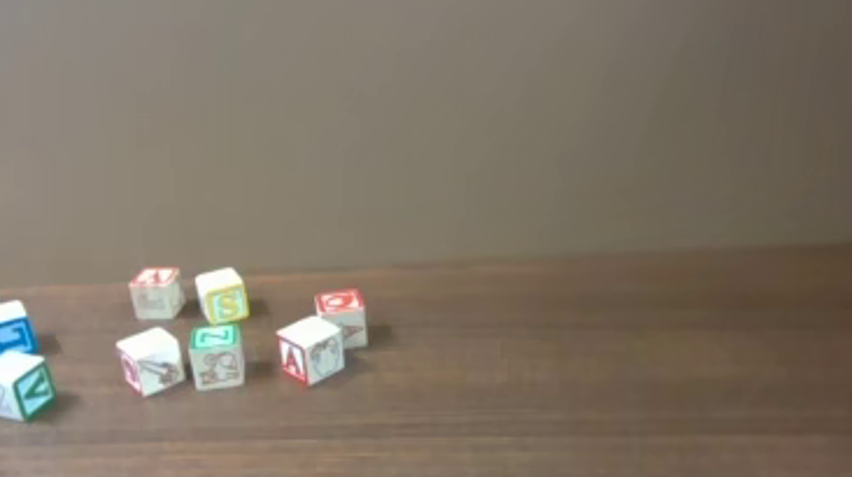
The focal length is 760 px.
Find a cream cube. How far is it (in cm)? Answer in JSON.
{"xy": [150, 352], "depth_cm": 46.8}
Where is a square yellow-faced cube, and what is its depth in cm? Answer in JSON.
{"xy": [222, 289], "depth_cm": 54.5}
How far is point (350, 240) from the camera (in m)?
0.62
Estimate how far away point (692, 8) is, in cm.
54.0
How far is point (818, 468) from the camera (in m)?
0.37
